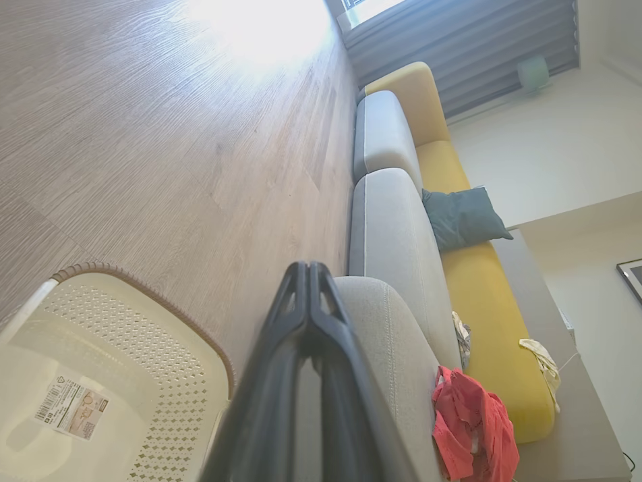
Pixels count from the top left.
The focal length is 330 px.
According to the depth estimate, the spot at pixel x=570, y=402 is 4.8 ft from the camera.
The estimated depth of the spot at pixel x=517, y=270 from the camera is 6.6 ft.
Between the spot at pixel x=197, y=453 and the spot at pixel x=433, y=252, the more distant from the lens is the spot at pixel x=433, y=252.
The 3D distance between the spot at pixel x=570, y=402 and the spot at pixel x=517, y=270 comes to 2.5 ft.
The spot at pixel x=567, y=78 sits 10.3 ft from the camera.
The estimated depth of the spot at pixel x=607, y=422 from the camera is 4.5 ft.
